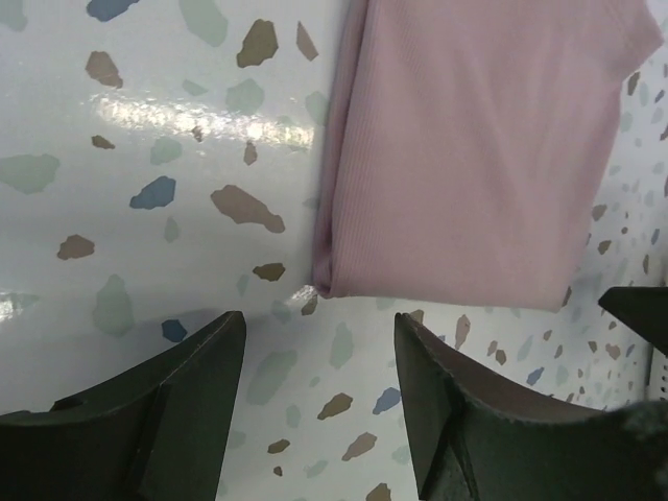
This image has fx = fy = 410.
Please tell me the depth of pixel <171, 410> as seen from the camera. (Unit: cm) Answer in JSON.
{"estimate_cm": 8.2}
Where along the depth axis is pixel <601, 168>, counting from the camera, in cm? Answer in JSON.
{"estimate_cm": 27.9}
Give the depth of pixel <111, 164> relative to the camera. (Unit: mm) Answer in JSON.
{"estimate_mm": 128}
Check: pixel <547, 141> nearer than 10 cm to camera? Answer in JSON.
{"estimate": false}
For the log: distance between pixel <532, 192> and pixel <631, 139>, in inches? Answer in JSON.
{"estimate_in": 5.2}
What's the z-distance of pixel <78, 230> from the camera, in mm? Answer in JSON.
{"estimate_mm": 126}
